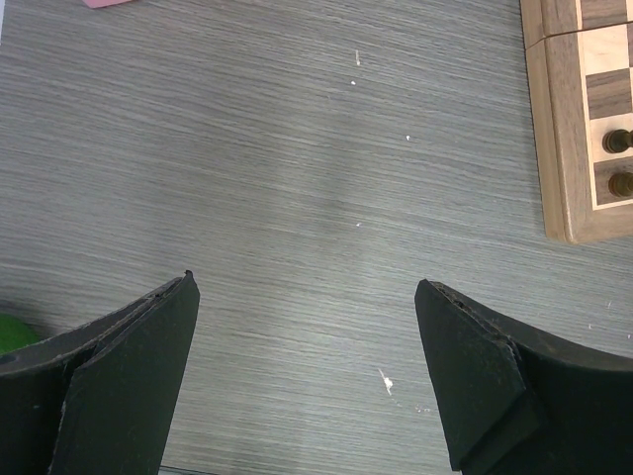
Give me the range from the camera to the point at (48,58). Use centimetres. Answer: Roughly 27 cm.
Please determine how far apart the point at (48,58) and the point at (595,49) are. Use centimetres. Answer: Roughly 37 cm.
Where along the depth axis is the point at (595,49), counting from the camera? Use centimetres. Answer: Roughly 26 cm.
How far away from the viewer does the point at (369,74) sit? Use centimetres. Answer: Roughly 28 cm.
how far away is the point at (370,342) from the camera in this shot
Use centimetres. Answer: Roughly 30 cm.
